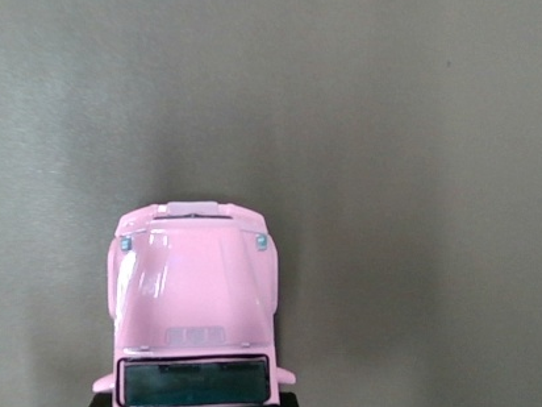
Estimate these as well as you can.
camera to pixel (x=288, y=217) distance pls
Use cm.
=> Depth: 18.4 cm.
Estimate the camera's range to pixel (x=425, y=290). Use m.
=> Depth: 0.196 m.
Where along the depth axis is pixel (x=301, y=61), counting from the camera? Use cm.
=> Maybe 18.4 cm.
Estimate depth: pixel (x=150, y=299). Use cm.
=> Roughly 14.0 cm.
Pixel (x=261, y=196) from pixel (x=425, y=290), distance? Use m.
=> They're about 0.072 m apart.
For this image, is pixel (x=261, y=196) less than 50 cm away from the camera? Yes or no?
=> yes
